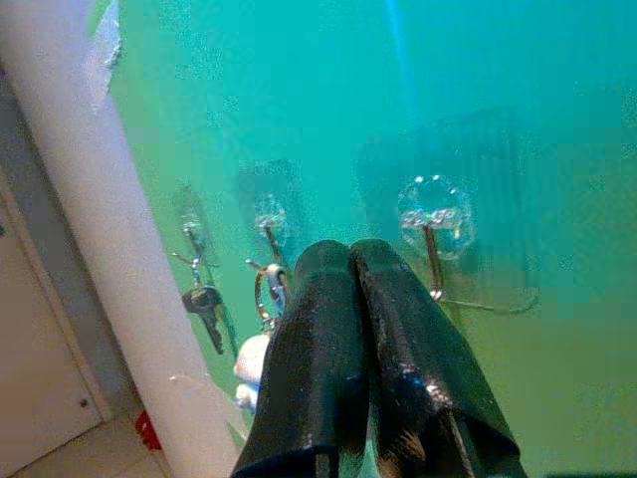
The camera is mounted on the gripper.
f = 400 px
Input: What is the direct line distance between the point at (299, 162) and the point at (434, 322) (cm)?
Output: It's about 9.3 centimetres.
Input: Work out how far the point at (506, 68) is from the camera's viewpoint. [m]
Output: Depth: 0.085 metres.
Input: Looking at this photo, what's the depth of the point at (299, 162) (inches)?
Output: 5.8 inches or so.
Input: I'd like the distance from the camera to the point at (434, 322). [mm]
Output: Roughly 68 millimetres from the viewpoint.
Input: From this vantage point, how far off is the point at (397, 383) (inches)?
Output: 2.4 inches or so.
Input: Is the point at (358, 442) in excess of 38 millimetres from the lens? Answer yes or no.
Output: Yes.
